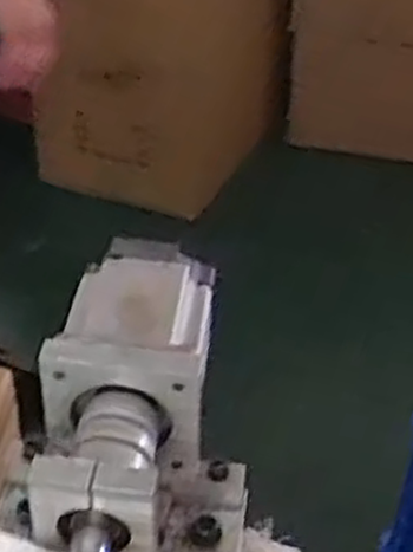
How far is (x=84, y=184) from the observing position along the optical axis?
2.288 meters

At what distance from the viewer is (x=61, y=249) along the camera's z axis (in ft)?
6.165

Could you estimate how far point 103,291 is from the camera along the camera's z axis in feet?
1.767

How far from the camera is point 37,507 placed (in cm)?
43.8

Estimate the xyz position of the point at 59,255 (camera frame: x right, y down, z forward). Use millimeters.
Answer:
(-294, -37, 1878)

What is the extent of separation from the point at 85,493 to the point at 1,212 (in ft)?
4.473

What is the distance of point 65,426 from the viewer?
51.8 centimetres

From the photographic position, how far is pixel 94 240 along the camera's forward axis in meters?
1.949

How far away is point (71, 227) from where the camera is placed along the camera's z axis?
1.899 m

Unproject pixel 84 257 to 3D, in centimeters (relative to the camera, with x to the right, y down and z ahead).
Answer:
(-25.4, -3.7, 195.6)

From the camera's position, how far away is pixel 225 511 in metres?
0.542

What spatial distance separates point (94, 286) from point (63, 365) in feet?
0.237

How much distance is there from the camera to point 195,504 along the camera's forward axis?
1.782ft

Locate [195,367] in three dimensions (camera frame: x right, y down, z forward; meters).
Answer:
(-0.006, 0.049, 0.491)
